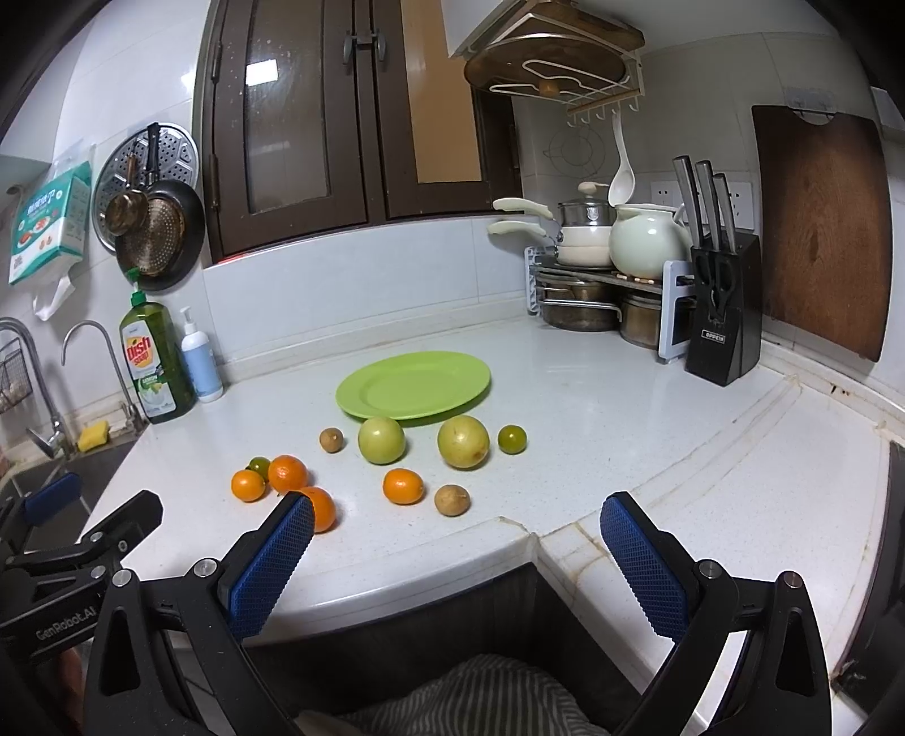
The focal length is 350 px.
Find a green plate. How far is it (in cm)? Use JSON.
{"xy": [413, 384], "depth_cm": 51.4}
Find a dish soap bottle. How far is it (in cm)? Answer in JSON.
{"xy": [164, 392], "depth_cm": 47.1}
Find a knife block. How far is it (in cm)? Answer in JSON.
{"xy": [724, 349], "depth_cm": 40.3}
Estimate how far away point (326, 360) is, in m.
0.677
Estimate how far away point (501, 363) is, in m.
0.567
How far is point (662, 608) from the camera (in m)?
0.063
